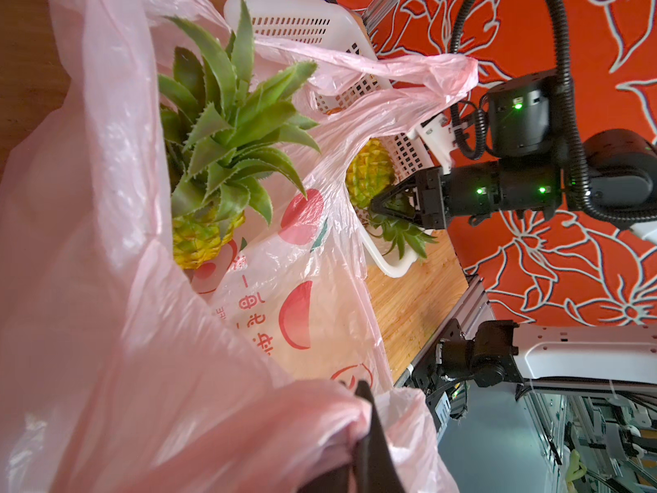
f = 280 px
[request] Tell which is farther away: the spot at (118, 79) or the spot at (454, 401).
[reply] The spot at (454, 401).
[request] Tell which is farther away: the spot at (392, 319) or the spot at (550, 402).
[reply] The spot at (550, 402).
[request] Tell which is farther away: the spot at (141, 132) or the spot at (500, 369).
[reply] The spot at (500, 369).
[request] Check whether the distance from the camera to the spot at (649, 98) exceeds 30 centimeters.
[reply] Yes.
